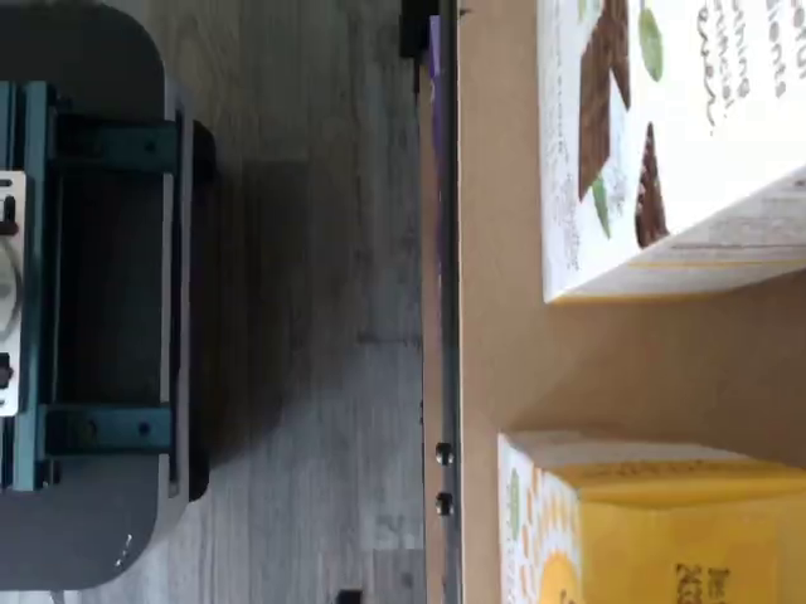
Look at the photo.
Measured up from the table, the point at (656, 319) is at 0.0 in.
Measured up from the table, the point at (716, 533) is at 5.4 in.
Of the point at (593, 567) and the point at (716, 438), the point at (716, 438) is lower.
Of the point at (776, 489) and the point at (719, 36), the point at (776, 489) is lower.
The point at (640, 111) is 4.8 in above the table.
